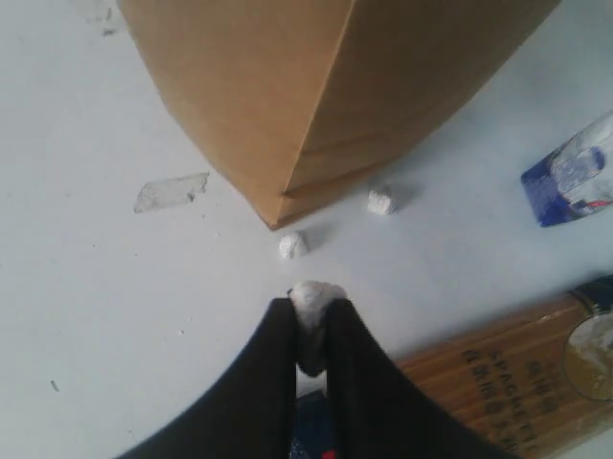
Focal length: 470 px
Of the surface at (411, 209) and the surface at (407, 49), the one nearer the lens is the surface at (407, 49).
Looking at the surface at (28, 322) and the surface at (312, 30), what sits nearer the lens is the surface at (312, 30).
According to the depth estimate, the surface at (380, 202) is 13.2 in from the camera.
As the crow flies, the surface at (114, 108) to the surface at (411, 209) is 9.0 in.
